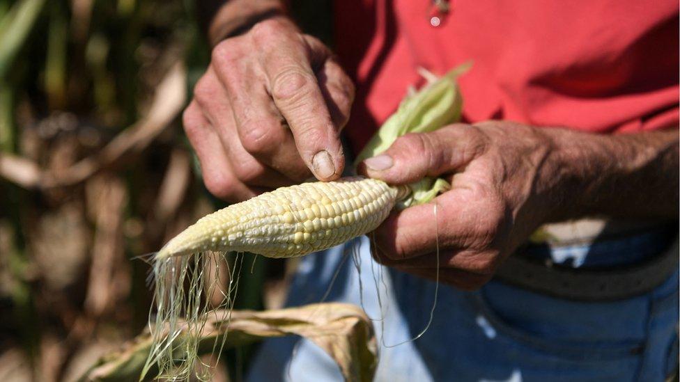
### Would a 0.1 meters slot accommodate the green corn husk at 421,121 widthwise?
yes

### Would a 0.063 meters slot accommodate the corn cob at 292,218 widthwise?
yes

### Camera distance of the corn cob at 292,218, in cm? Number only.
55.9

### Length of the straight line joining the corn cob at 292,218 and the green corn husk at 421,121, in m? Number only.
0.151

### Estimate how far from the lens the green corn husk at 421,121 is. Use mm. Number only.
673

